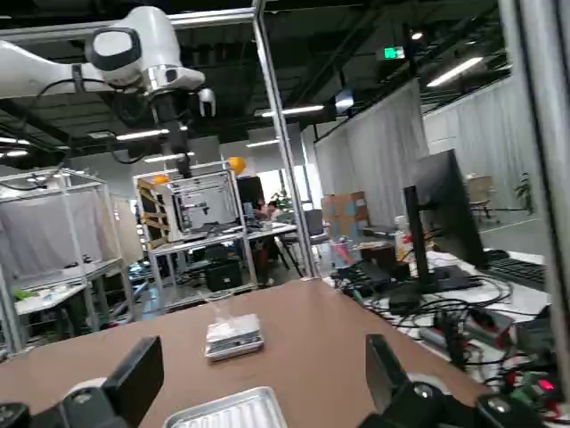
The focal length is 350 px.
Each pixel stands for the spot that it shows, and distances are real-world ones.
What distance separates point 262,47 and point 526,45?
4.174 feet

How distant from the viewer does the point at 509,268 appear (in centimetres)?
107.3

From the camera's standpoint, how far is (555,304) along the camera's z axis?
1.170ft

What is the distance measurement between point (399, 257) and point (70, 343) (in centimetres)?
126.9

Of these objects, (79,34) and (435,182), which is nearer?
(435,182)

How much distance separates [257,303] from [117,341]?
48.7 cm

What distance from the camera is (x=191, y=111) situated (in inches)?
30.10

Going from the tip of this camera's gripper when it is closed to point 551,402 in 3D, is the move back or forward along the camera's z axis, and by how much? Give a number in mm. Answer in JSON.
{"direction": "forward", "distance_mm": 325}

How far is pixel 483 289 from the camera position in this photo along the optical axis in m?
0.99

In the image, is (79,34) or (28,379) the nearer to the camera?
(28,379)

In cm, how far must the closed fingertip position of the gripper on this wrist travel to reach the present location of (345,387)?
55.0

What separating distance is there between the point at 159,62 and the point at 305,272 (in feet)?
3.37

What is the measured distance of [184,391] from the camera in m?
0.73

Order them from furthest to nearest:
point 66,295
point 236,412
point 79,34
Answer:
point 66,295, point 79,34, point 236,412

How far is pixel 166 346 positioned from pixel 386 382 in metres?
1.04

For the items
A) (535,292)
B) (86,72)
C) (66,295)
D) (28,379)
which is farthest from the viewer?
(66,295)

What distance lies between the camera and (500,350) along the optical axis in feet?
2.15

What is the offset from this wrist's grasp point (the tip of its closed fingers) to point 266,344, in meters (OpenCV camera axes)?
(-0.041, 0.277, 0.730)

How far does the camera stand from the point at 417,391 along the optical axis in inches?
3.73

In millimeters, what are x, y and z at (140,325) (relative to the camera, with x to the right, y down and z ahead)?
(-544, 412, 1280)

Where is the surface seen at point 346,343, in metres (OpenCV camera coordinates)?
(0.142, 0.299, 0.803)

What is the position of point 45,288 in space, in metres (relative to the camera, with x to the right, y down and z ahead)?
(-1.844, 0.560, 2.623)

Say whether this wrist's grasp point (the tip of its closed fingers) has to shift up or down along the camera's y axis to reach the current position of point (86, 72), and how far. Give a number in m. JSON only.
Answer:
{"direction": "up", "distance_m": 0.372}

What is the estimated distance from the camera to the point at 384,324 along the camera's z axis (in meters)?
0.87

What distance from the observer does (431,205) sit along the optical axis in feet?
3.57

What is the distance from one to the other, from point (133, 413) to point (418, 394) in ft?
0.29

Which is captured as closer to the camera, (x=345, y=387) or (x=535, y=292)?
(x=345, y=387)
